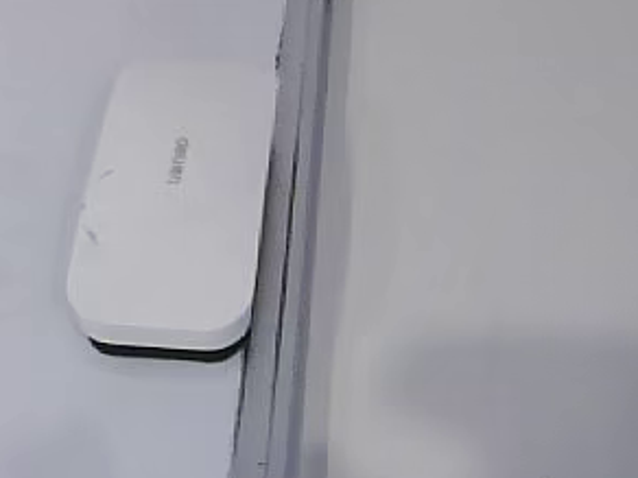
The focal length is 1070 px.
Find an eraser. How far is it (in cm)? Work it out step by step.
Location: (171, 208)
Endpoints: (85, 191), (263, 212)
Apparent size = √((263 - 85)² + (212 - 191)²) = 179 px
True size ≈ 6.1 cm
Depth = focal length × true size / apparent size = 1070 × 6.1 / 179 = 36.5 cm
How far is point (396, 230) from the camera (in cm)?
41.4
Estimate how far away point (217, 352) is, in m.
0.36
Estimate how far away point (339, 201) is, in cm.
42.3
